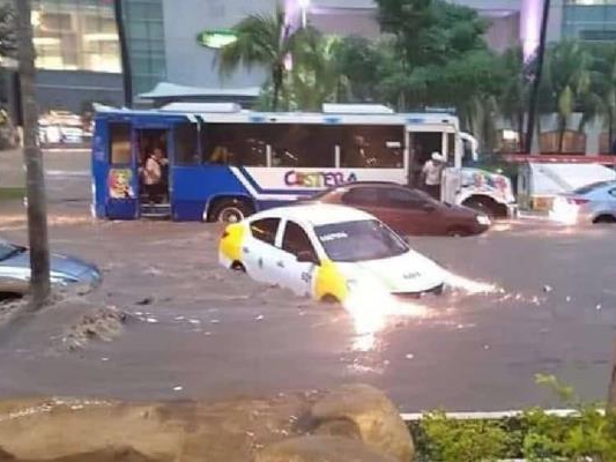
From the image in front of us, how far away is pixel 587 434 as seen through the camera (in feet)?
12.1

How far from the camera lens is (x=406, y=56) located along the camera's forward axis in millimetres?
32846

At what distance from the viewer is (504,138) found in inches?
1865

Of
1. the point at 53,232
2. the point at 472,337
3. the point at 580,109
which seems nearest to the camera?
the point at 472,337

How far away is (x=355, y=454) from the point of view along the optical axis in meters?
3.59

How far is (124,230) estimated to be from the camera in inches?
764

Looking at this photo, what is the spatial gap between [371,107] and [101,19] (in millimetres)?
43528

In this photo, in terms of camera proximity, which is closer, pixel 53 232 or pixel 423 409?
pixel 423 409

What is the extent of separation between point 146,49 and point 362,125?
3961 centimetres

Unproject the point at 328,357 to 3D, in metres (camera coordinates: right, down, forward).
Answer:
(0.19, 1.17, 7.84)

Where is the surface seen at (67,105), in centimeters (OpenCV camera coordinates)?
(-1611, -843, 5801)

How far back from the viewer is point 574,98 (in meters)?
43.6

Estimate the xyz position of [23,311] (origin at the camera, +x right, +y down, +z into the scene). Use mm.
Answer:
(-3069, 870, 9378)

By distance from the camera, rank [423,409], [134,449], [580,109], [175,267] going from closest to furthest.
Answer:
[134,449]
[423,409]
[175,267]
[580,109]

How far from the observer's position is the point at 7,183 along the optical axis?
37785 millimetres

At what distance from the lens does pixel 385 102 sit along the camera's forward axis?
34.3 m

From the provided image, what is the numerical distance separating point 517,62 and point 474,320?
33526 millimetres

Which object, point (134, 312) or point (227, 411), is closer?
point (227, 411)

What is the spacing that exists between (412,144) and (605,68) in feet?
91.9

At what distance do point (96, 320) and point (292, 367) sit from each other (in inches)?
102

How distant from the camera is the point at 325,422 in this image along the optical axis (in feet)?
14.1

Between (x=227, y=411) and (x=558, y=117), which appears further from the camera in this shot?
(x=558, y=117)

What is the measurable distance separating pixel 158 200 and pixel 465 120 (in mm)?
21388
